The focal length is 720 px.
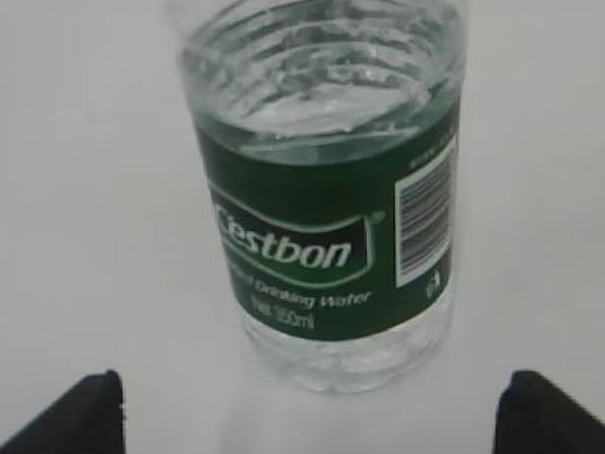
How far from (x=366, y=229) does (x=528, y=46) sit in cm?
19.7

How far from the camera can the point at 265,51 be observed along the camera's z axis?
122 mm

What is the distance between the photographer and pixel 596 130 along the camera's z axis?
254mm

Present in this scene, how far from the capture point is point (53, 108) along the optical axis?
0.307 metres

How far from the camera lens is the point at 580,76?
0.281 meters

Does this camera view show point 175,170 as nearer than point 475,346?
No

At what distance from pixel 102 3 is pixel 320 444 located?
0.283 metres

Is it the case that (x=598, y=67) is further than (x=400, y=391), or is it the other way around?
(x=598, y=67)

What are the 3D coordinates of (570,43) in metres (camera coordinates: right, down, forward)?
(0.109, -0.075, 0.299)

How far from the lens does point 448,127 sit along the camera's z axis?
0.135 meters

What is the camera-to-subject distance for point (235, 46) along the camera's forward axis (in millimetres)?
126

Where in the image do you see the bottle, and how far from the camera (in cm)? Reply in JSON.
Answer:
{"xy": [323, 170], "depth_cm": 12.9}

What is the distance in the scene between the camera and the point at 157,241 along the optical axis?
237mm

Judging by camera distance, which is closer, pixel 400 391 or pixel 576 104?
pixel 400 391

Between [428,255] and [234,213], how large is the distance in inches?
1.63

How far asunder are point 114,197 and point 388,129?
6.07 inches

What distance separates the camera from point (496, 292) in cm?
20.5

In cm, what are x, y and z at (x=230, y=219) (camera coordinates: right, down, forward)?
(-1.5, -0.2, 15.5)
